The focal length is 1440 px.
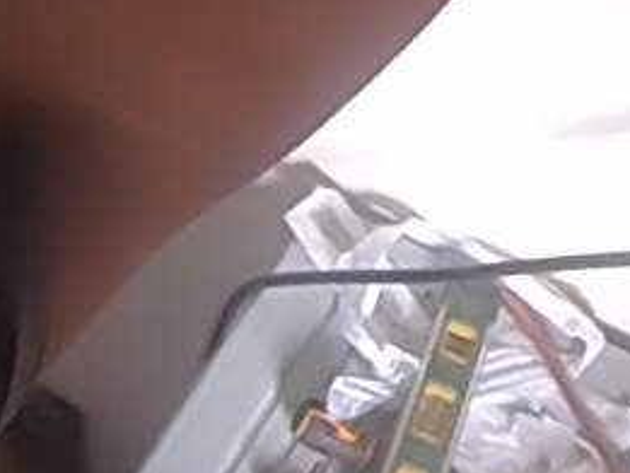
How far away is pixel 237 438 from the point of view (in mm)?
943

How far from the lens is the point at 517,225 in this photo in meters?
0.993

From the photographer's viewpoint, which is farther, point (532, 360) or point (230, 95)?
point (532, 360)

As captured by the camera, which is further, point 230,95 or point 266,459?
point 266,459

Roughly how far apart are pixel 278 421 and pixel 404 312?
0.114 metres

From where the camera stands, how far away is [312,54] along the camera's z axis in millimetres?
376

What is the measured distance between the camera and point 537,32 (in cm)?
89.4

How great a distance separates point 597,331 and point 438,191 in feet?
0.478

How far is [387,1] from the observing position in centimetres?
37.4

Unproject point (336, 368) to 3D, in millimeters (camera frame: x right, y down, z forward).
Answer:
(14, 88, 964)

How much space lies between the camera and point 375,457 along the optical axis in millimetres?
926

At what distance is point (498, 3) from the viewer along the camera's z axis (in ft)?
2.945

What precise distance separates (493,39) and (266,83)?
0.568 metres

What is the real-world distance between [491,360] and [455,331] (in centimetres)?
3.1

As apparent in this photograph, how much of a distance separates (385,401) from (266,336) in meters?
0.094

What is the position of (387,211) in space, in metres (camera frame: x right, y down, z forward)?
(0.052, -0.018, 1.036)

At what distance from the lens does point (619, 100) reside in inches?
35.01

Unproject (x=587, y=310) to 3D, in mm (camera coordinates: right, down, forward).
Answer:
(188, 51, 1006)

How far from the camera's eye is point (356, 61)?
386 millimetres

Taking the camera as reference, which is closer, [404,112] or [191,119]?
[191,119]

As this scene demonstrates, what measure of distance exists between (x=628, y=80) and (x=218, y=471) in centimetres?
35.5
